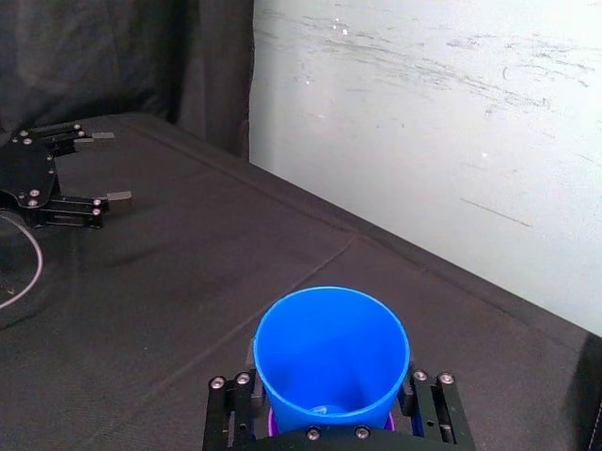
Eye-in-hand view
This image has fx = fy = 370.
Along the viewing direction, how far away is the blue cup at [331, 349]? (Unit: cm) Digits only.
18.3
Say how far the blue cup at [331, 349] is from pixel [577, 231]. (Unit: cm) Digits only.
55.0
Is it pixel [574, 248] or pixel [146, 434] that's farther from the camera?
pixel [574, 248]
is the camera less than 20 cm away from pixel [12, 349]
no
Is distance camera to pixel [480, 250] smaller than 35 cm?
no
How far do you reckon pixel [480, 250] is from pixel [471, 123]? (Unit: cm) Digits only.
22.9
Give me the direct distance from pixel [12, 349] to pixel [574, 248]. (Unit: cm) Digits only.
70.9
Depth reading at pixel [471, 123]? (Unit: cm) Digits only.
60.3
